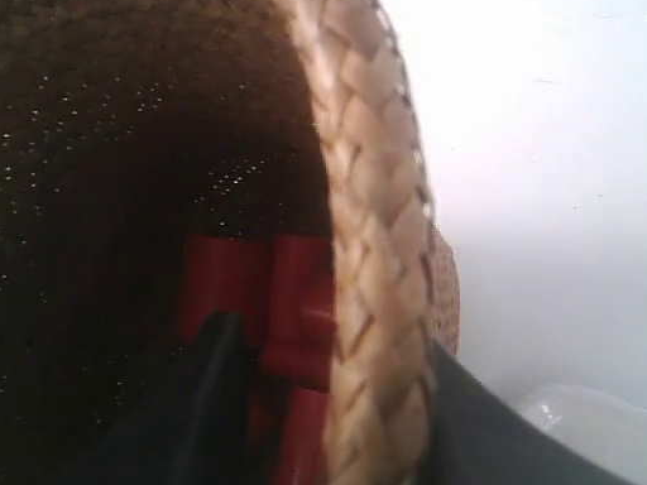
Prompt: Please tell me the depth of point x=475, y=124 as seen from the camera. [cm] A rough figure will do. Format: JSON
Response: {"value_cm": 37}

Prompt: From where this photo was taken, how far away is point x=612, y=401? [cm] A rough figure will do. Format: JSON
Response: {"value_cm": 30}

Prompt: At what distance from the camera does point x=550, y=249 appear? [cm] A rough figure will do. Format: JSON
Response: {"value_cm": 33}

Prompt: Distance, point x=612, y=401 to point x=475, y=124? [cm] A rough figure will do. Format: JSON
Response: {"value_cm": 16}

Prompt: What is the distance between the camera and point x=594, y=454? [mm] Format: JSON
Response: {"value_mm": 297}

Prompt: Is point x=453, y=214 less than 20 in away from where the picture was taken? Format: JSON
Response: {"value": true}

